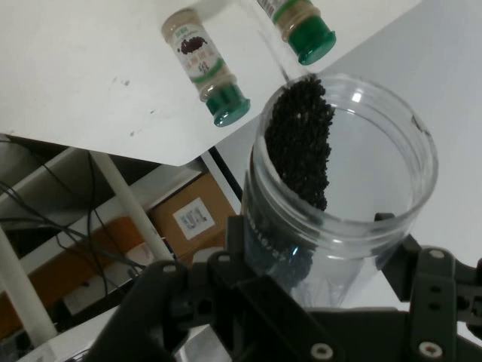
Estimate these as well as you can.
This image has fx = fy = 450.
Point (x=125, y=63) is 0 millimetres above the work surface.
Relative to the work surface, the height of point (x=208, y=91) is 76 millimetres.
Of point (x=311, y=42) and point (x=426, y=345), point (x=311, y=42) is lower.
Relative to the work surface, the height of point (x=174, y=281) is 215 millimetres.
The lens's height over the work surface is 225 millimetres.
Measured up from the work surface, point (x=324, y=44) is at 105 millimetres.
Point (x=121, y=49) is 0 millimetres above the work surface.
